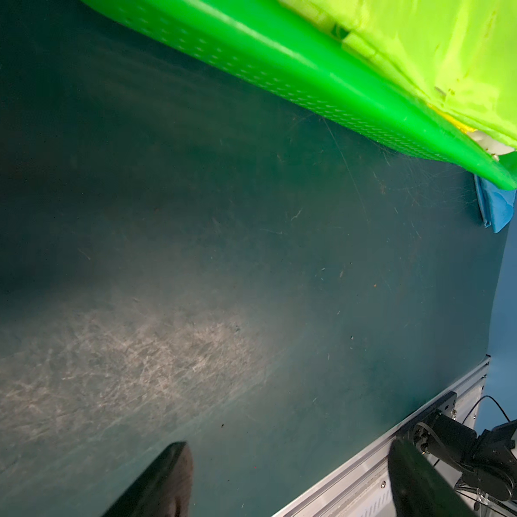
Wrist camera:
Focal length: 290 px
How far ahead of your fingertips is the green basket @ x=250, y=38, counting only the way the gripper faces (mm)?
19mm
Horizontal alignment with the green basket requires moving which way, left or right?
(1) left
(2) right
(1)
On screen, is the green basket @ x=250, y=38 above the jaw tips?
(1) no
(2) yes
(2)
